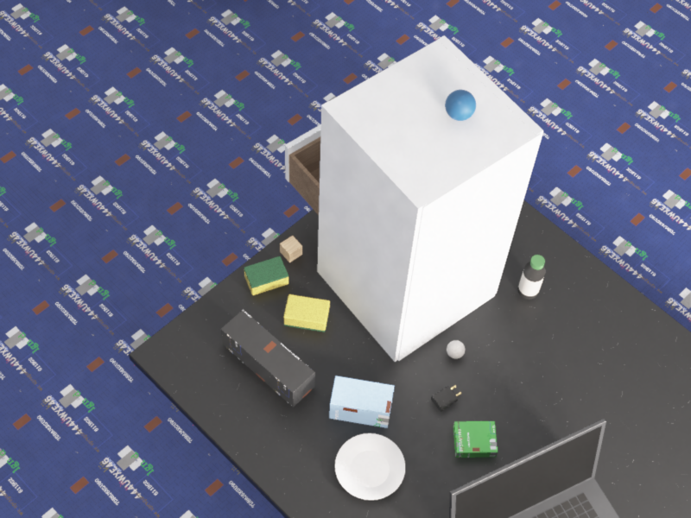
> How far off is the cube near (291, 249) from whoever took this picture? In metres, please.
2.62
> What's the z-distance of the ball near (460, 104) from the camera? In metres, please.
2.07
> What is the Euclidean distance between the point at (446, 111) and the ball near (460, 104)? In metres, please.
0.06
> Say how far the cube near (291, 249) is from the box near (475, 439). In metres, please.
0.60
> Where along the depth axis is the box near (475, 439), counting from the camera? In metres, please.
2.40
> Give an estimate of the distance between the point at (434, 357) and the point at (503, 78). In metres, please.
1.58
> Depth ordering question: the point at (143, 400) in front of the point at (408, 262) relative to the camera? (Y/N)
N
